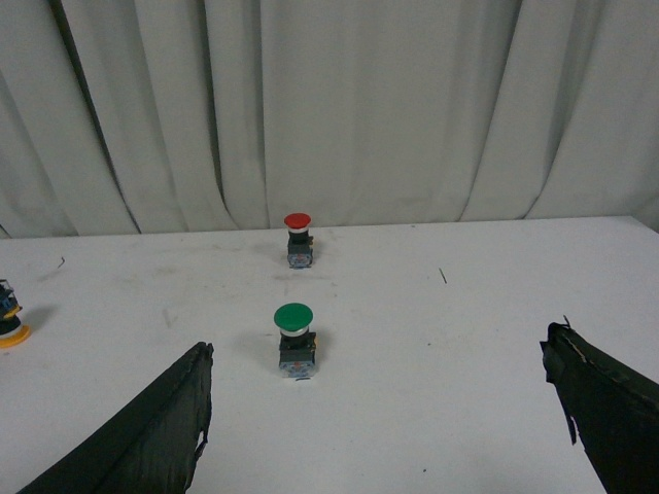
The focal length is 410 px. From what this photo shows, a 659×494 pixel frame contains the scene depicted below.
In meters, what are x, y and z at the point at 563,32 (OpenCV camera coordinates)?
(0.312, -0.294, 0.543)

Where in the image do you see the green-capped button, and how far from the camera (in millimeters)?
(296,341), 406 millimeters

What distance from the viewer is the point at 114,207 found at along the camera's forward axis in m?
0.68

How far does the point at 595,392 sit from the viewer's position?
8.3 cm

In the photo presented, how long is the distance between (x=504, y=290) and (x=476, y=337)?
110 mm

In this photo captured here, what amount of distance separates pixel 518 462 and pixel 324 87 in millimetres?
494

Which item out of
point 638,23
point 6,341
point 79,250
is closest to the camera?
point 6,341

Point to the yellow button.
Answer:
(10,322)

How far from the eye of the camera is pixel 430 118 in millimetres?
604

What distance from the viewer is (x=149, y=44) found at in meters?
0.52

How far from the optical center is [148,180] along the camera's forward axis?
2.130 ft

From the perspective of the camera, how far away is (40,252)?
675mm

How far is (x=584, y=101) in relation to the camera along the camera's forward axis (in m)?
0.59

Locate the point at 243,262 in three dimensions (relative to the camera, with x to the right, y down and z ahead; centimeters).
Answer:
(-13.3, 1.7, 63.0)

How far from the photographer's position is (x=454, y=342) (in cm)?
47.1

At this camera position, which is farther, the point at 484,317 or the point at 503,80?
the point at 503,80

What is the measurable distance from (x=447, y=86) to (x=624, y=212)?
422 millimetres

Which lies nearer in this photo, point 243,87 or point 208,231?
point 243,87

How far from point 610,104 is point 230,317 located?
0.62m
